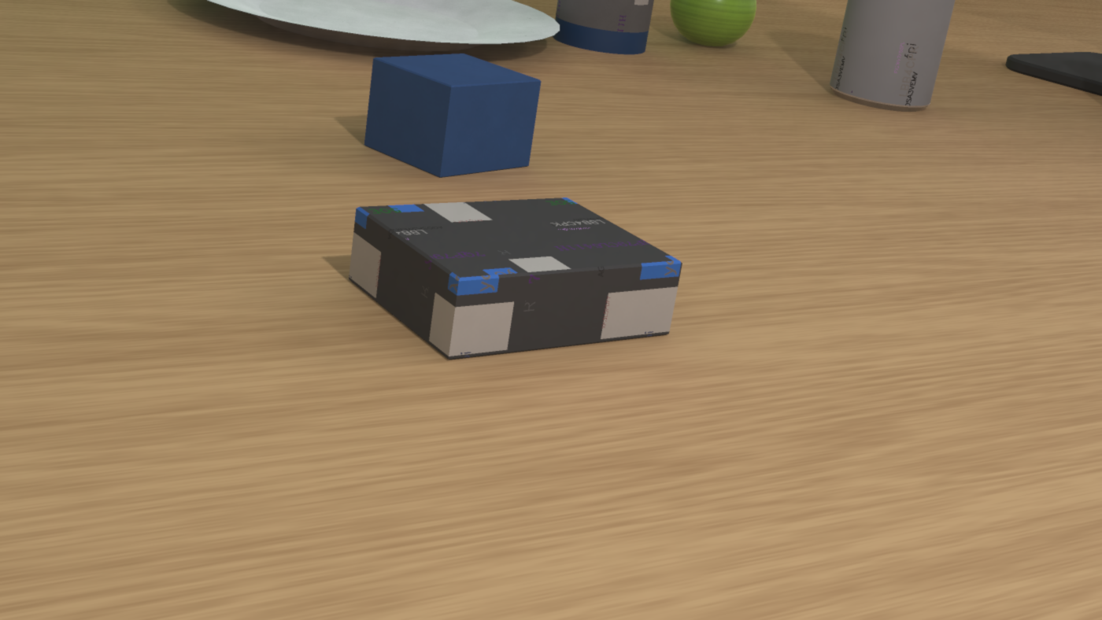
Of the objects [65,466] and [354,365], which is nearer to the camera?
[65,466]

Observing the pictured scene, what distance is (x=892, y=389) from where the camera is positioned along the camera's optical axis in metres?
0.47

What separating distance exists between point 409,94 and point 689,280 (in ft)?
0.54

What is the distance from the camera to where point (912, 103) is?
92.1 cm

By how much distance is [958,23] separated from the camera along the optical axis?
4.567 ft

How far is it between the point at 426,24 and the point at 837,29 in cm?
44.2

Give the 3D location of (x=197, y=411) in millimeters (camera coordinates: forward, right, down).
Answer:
(381, -93, 27)

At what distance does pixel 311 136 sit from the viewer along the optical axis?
656 millimetres

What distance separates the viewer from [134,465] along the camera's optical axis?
13.75 inches

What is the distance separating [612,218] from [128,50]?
31.1 centimetres

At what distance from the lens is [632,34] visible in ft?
3.17

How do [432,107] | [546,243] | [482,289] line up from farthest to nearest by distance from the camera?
[432,107], [546,243], [482,289]

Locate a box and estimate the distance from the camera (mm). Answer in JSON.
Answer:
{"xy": [512, 274], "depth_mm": 439}

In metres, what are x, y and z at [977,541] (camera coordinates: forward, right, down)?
(0.377, 0.112, 0.061)

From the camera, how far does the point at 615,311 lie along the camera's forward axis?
46.8 cm

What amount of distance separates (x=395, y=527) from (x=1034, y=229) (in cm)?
45.3

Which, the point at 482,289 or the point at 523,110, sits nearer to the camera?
the point at 482,289

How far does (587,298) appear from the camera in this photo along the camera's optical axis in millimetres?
459
